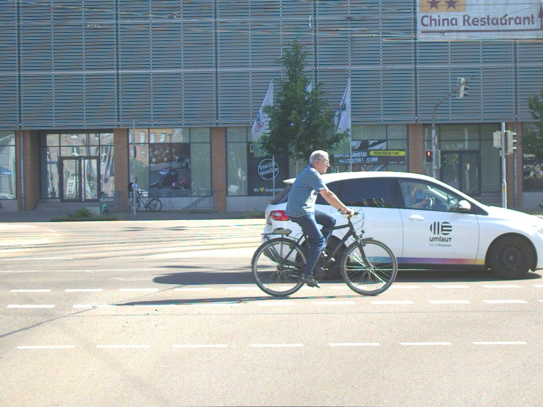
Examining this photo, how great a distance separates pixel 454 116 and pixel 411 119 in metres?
2.34

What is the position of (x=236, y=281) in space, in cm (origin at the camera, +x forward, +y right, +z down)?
(1630, -50, 109)

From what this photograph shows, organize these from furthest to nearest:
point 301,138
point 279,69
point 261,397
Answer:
point 279,69, point 301,138, point 261,397

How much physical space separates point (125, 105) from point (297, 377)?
55.0 metres

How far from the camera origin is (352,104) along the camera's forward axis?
6095 centimetres

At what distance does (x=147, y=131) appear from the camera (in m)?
63.7

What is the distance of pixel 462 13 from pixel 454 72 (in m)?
3.16

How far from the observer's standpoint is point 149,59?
2479 inches

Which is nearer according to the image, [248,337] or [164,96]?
[248,337]

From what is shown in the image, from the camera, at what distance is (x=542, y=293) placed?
15025mm

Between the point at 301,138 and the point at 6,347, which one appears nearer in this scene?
the point at 6,347

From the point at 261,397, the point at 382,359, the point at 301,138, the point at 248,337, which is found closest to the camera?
the point at 261,397

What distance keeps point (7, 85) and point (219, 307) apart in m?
52.5

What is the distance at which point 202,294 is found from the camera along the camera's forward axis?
14.7 metres

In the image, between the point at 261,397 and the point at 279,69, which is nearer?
the point at 261,397

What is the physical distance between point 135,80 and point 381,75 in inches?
525

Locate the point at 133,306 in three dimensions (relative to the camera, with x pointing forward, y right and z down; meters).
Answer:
(13.41, -1.58, 1.18)

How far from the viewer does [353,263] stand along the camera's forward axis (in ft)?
47.4

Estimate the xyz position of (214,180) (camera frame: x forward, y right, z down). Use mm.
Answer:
(63653, -3113, -1242)

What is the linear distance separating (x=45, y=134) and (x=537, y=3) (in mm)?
27798

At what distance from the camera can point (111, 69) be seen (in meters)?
63.0

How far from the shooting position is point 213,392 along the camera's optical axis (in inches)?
331

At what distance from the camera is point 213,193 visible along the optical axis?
63598mm
